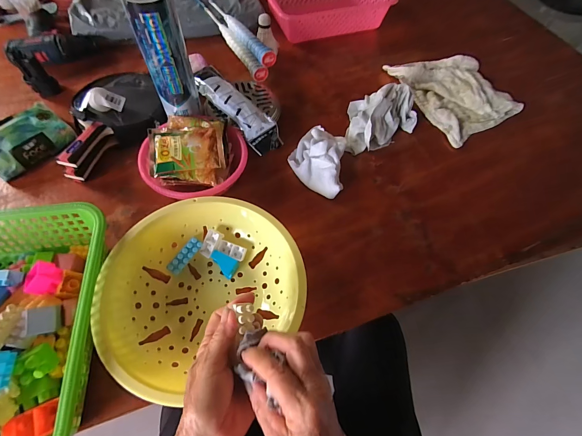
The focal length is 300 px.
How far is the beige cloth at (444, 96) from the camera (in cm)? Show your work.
Edges: (384, 65), (460, 148)
Physical size ≈ 24.4 cm
Size in pixels = √((460 - 384)² + (148 - 65)²) = 113 px
Depth = focal length × physical size / size in pixels = 300 × 24.4 / 113 = 64.8 cm
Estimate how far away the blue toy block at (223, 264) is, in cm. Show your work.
Edges: (210, 255), (236, 270)
Physical size ≈ 4.4 cm
Size in pixels = √((236 - 210)² + (270 - 255)²) = 30 px
Depth = focal length × physical size / size in pixels = 300 × 4.4 / 30 = 44.0 cm
